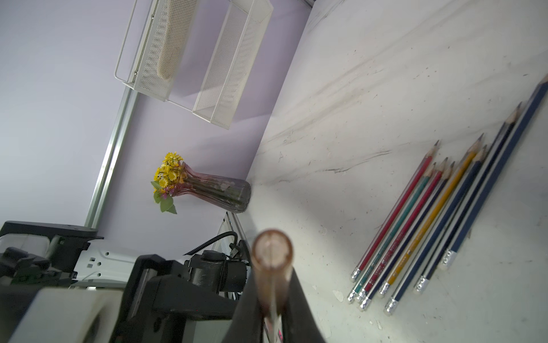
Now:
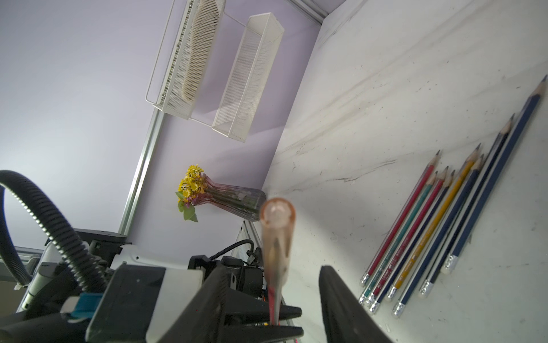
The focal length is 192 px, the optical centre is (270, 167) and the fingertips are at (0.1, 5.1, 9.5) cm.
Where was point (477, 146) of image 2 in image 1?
[479, 137]
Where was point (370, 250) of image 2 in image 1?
[362, 244]
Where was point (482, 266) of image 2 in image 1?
[482, 262]
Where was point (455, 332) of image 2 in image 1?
[452, 331]
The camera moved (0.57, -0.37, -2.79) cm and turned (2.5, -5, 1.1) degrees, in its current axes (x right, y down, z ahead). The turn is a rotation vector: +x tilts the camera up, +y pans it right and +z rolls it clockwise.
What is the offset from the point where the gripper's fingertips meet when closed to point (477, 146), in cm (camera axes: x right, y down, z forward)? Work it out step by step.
In image 1: (479, 137)
Lens distortion: small
Corrected for the turn = (479, 137) rotated by (-2.5, 5, -1.1) degrees = (517, 138)
Disparity in x = 517 - 477 = 40 px
Pixels from centre = 517 - 270 = 247 px
Depth = (focal length · move right - pixels from centre · move ahead) / disparity = (192 · 0.57 - 247 · (-2.79)) / 40 = (109.44 - (-689.13)) / 40 = 798.57 / 40 = 20.0 cm
Right of the camera ≈ 21.6 cm
Down from the camera ≈ -2.0 cm
From the fingertips = (right, down, depth) - fingertips = (21.6, -2.0, 20.0) - (0.1, 5.1, 9.5) = (21.5, -7.1, 10.5) cm
If I closed now, would that point be between the fingertips? no
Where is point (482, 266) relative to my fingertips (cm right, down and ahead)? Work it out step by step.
In image 1: (482, 262)
Lens distortion: small
Corrected for the turn = (482, 262) rotated by (-2.5, 5, -1.1) degrees = (532, 279)
Disparity in x = 532 - 482 = 50 px
Pixels from centre = 532 - 270 = 262 px
Depth = (focal length · move right - pixels from centre · move ahead) / disparity = (192 · 0.57 - 262 · (-2.79)) / 50 = (109.44 - (-730.98)) / 50 = 840.42 / 50 = 16.8 cm
Right of the camera ≈ 18.6 cm
Down from the camera ≈ 8.1 cm
From the fingertips = (right, down, depth) - fingertips = (18.6, 8.1, 16.8) - (0.1, 5.1, 9.5) = (18.5, 3.0, 7.3) cm
If I closed now, would that point be between the fingertips? no
